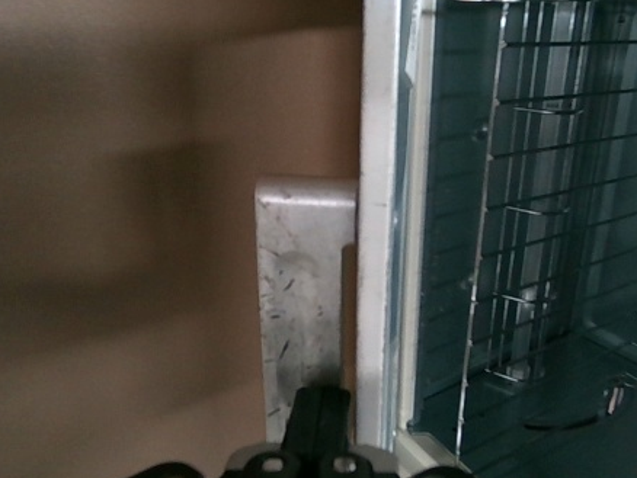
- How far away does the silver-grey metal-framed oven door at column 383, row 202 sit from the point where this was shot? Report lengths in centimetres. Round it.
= 13
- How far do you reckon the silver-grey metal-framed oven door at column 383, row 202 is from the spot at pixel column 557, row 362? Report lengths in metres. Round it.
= 0.34
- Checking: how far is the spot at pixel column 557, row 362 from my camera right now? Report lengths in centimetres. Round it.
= 41
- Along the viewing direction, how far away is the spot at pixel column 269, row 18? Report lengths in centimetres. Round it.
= 27
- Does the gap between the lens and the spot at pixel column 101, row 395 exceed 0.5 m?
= No.
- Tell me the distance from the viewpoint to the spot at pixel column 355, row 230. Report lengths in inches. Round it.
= 6
